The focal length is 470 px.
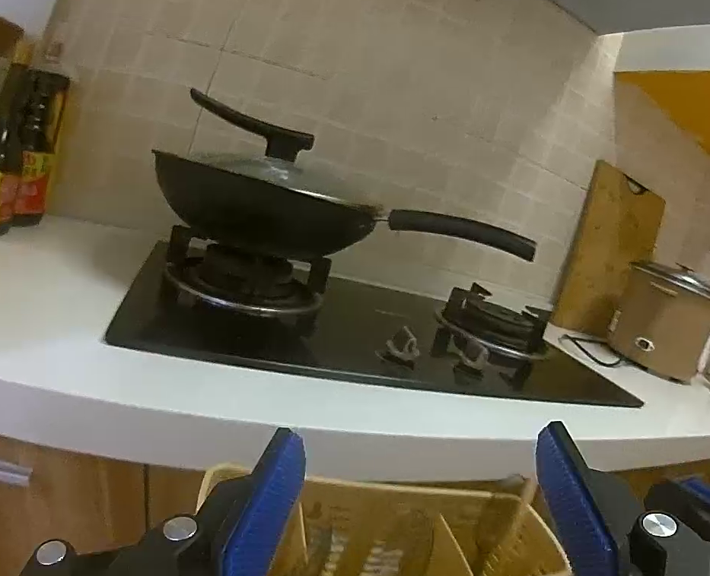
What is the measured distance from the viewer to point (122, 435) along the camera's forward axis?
0.298 meters

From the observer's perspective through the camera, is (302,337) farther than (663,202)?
No

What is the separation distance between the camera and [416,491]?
0.238m

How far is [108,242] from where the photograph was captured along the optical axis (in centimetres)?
67.0

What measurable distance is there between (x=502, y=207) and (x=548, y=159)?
172mm

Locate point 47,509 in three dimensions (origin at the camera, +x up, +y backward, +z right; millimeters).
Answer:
(-182, -309, -276)

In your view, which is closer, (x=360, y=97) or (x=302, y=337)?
(x=302, y=337)

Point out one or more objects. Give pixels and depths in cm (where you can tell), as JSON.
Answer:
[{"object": "rice cooker", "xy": [665, 316], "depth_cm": 86.4}, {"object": "lidded wok", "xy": [263, 203], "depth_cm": 47.8}, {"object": "white counter", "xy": [4, 339]}, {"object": "black hob", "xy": [345, 333], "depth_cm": 56.4}]

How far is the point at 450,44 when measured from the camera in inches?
34.38

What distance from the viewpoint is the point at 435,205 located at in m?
0.973

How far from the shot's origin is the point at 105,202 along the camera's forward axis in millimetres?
778

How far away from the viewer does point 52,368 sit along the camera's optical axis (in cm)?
29.9

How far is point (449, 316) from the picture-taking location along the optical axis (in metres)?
0.744

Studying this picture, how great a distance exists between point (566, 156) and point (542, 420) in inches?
31.17

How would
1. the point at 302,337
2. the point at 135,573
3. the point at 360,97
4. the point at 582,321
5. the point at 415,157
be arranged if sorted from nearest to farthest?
the point at 135,573, the point at 302,337, the point at 360,97, the point at 415,157, the point at 582,321

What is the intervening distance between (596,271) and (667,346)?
0.305m

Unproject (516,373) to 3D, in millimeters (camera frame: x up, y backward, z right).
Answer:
(-115, -598, 217)

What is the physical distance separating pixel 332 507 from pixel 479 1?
1.009 meters
